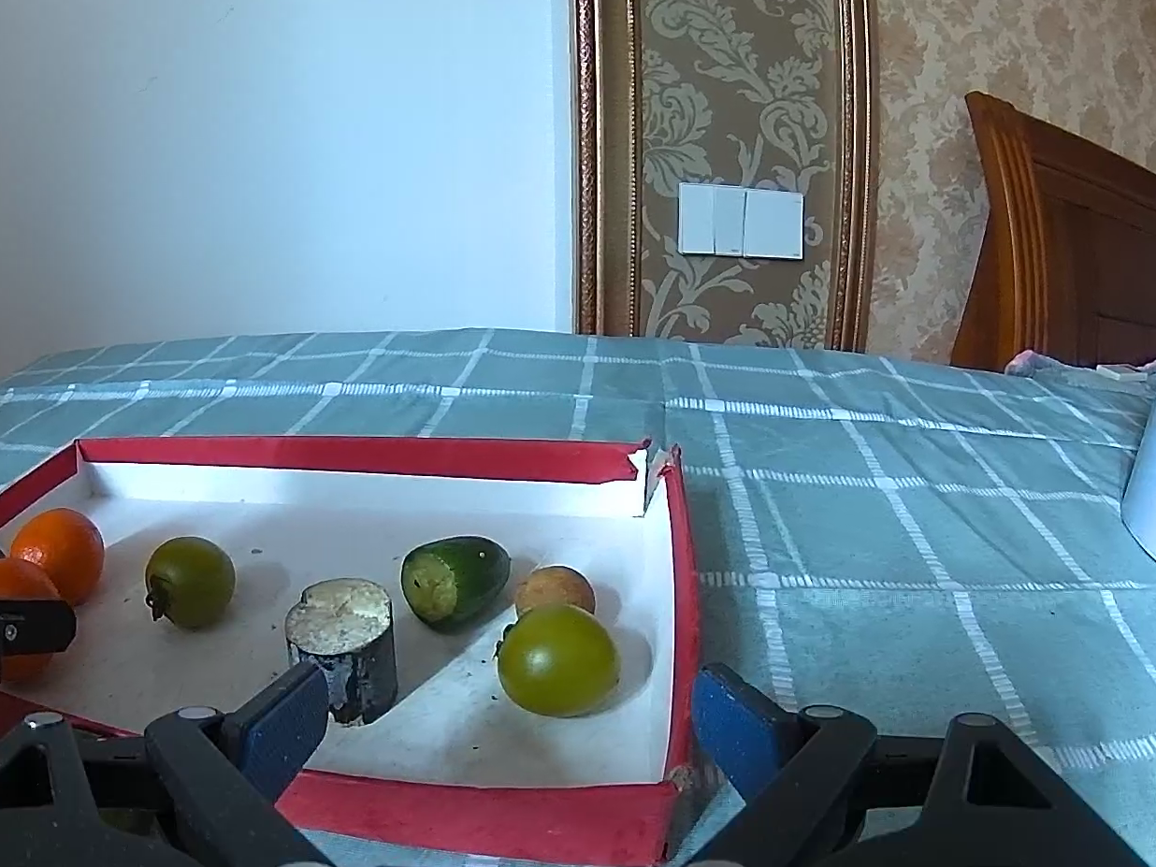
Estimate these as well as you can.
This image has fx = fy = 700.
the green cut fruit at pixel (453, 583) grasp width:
4.0 cm.
